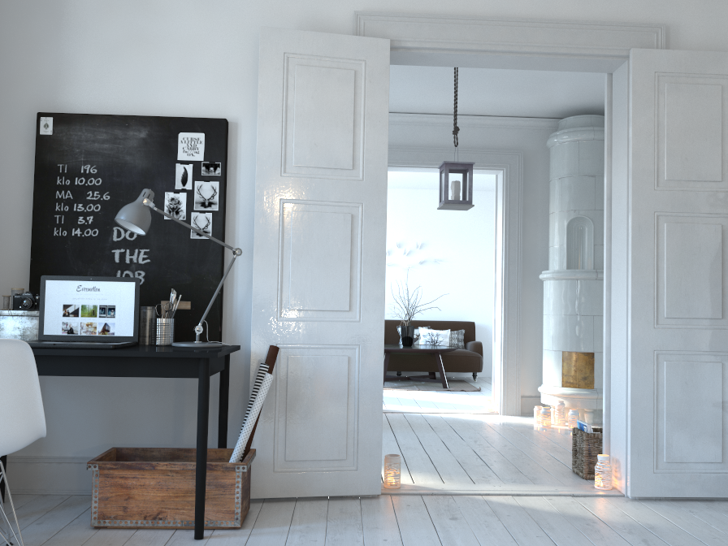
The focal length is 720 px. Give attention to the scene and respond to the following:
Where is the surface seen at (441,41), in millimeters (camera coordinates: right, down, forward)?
(407, -1211, 3778)

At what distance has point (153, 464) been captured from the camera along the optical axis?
3044 mm

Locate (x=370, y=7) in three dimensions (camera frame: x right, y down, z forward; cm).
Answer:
(3, -140, 381)

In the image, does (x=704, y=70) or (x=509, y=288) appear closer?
(x=704, y=70)

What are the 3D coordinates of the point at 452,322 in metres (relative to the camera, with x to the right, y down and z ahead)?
(1.31, 0.73, 10.54)

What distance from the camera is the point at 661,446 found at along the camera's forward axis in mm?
3656

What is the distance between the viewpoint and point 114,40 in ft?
12.3

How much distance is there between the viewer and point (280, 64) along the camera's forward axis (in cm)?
362

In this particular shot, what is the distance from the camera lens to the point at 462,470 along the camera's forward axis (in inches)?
169

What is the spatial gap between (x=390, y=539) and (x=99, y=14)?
117 inches

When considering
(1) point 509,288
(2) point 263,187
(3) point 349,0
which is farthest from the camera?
(1) point 509,288

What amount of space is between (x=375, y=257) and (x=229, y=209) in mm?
797

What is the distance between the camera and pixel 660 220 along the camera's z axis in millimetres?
3721

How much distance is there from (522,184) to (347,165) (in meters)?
3.54

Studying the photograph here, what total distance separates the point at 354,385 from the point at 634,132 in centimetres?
196

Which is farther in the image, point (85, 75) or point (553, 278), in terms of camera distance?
point (553, 278)

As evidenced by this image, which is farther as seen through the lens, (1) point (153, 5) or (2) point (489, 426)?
(2) point (489, 426)

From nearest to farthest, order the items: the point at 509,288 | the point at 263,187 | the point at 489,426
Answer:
the point at 263,187 → the point at 489,426 → the point at 509,288

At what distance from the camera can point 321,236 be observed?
3.62 meters

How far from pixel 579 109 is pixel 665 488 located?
3.88 metres

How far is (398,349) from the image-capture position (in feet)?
28.9

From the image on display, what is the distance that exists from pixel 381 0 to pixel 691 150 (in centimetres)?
181

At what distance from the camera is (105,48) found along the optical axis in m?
3.76
